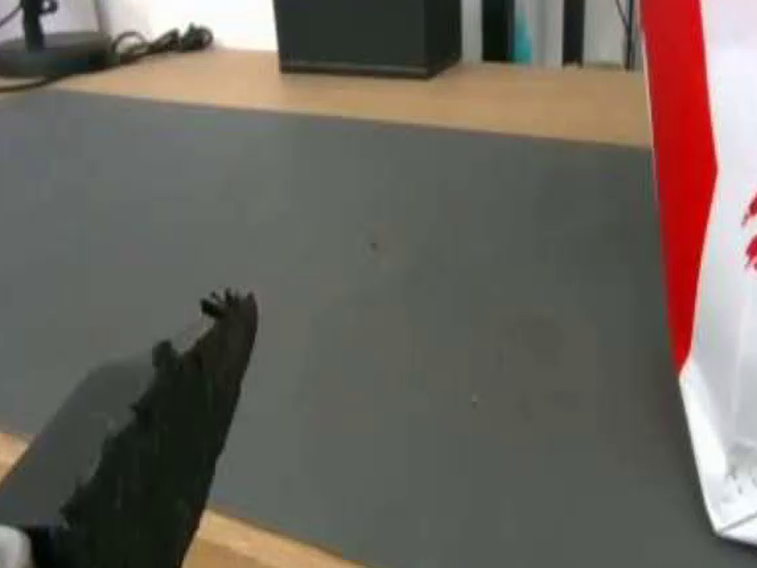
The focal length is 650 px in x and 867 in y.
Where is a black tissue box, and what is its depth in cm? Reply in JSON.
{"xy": [361, 17], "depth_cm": 75.4}
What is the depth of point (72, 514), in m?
0.07
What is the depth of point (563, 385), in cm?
29.6
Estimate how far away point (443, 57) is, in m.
0.79
